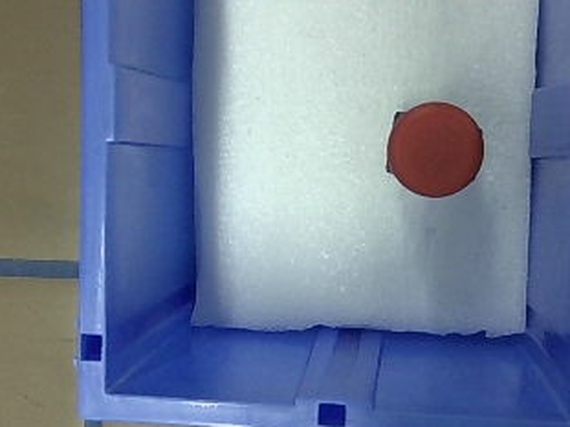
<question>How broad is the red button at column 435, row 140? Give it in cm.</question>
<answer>about 3.7 centimetres</answer>
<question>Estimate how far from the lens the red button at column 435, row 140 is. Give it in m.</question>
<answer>about 0.338 metres</answer>
